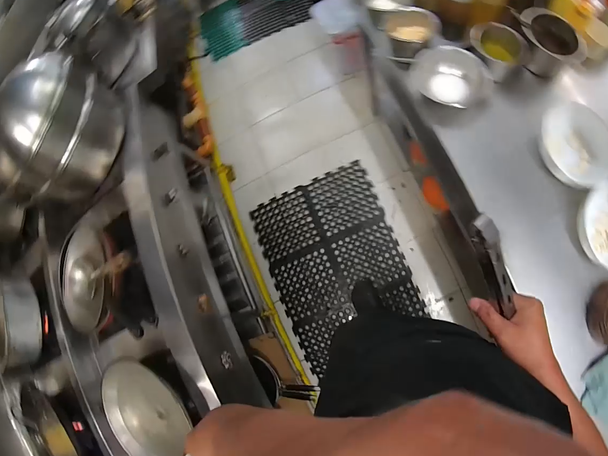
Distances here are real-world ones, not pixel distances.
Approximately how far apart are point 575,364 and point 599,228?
0.301 m

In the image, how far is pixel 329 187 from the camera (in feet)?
4.961

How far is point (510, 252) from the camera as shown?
0.591 metres

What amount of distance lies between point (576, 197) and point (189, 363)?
3.191 feet

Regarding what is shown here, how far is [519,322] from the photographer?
0.337 m

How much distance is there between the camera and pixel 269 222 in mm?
1558

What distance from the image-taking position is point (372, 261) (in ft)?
4.625

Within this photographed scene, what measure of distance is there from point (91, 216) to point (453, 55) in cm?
109.8

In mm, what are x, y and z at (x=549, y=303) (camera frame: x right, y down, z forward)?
(505, 162, 534)

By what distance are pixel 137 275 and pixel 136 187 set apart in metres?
0.241

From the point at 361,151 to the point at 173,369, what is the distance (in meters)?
1.215

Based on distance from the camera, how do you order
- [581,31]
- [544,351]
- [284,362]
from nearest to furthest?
[544,351] → [581,31] → [284,362]

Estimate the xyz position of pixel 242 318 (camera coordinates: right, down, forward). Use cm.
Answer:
(-31.7, 44.2, 157.7)

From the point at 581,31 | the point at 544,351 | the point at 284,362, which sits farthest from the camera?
the point at 284,362

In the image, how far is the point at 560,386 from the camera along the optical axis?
0.283 m

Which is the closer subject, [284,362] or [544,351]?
[544,351]

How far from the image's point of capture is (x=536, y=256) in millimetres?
558

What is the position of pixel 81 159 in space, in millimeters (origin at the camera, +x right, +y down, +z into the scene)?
(-629, -183, 743)

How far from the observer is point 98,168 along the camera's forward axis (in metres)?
0.789

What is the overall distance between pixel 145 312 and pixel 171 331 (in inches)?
3.10

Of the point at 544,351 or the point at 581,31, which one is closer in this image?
the point at 544,351

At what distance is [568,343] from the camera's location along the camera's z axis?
491mm
